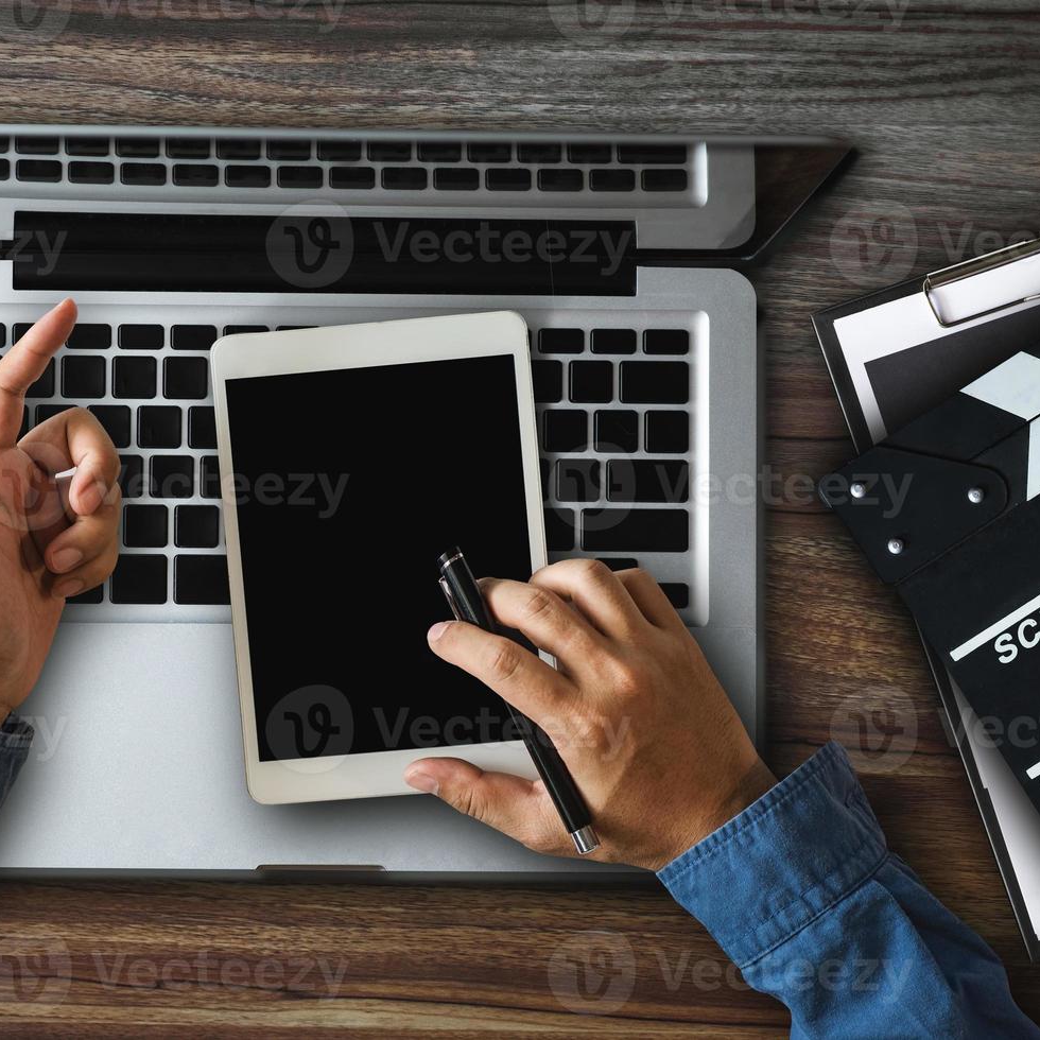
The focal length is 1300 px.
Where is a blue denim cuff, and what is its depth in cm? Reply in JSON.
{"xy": [781, 860], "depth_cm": 48.3}
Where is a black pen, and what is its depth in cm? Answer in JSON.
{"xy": [521, 721], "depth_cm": 48.5}
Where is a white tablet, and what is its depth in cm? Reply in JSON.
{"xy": [369, 540], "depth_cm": 52.0}
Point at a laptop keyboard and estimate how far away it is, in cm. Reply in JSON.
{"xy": [176, 443], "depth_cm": 52.9}
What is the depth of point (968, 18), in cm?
55.9
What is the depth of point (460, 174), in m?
0.54
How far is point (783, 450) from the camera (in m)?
0.55
